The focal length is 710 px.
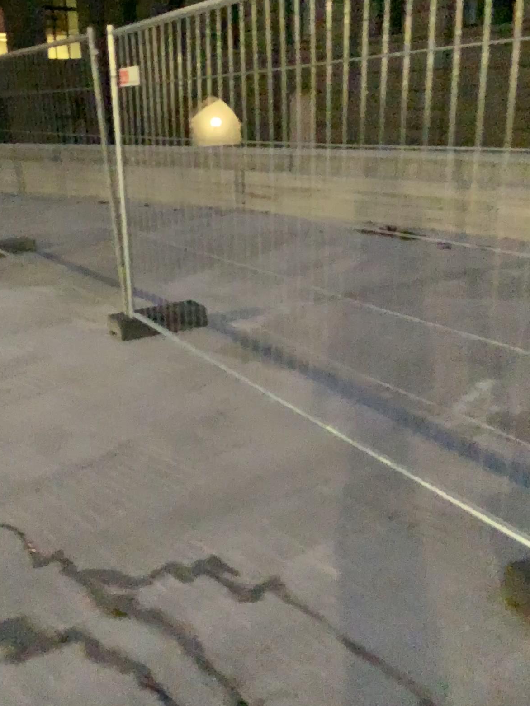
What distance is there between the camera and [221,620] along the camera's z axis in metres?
2.20

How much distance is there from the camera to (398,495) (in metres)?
2.86

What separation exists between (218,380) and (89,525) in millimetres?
1500

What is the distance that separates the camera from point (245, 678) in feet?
6.45

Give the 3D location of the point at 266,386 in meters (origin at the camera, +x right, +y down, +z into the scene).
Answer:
(0.00, 0.19, 3.95)

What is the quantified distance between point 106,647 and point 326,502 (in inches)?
41.8

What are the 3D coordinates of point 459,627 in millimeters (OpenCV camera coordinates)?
(572, 811, 2134)

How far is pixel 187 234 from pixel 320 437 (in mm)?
1400

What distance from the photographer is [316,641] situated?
2.10 metres

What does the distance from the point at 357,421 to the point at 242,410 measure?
0.60 metres

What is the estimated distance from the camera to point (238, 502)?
2.86 m

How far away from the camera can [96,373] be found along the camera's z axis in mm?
4221

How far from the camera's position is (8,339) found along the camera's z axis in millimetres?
4910

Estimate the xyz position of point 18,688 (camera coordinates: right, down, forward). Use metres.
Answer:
(-0.67, 0.92, 1.95)

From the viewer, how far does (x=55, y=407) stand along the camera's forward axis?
3.78 meters

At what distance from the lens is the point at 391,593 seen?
7.52 ft
